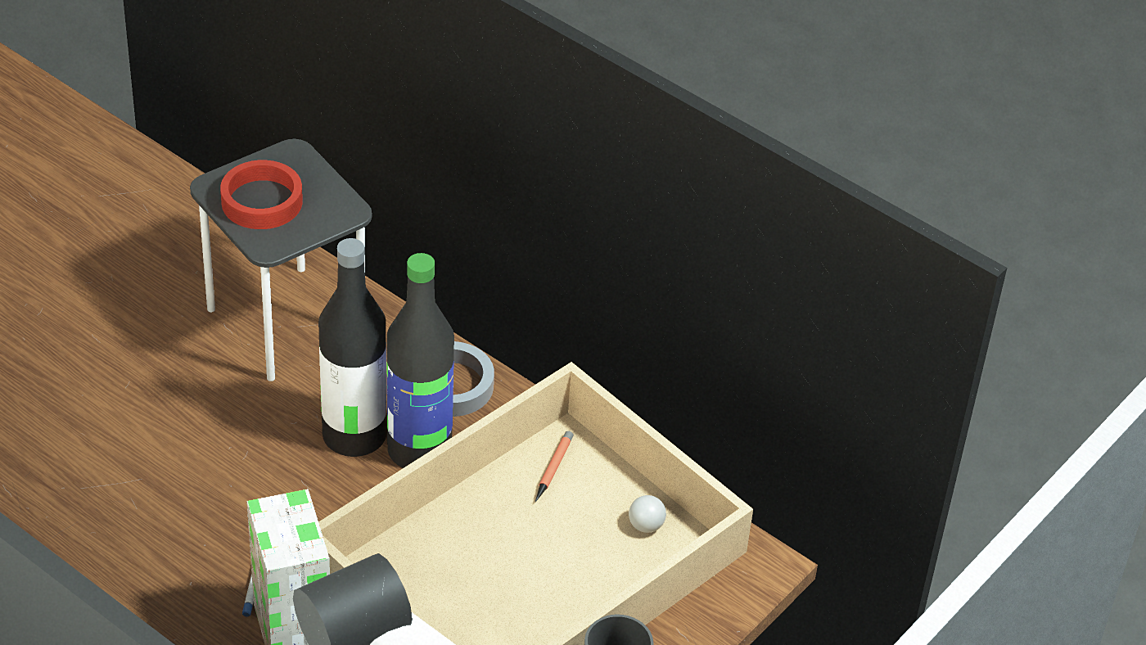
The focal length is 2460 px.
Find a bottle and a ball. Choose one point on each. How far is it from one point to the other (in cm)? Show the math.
Bottle: at (419, 370), depth ≈ 275.1 cm
Ball: at (647, 513), depth ≈ 278.9 cm
Offset in the image plane ≈ 30.3 cm
Depth offset = 278.9 - 275.1 = 3.8 cm
Straight-line distance = √(offset in the image plane² + depth offset²) = √(30.3² + 3.8²) = 30.5 cm
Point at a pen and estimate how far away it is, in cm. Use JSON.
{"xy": [554, 463], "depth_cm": 287.2}
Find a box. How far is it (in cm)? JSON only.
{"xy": [283, 561], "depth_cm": 254.1}
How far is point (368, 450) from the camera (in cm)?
288.3
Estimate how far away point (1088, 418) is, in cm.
402.0
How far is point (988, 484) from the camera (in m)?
3.907
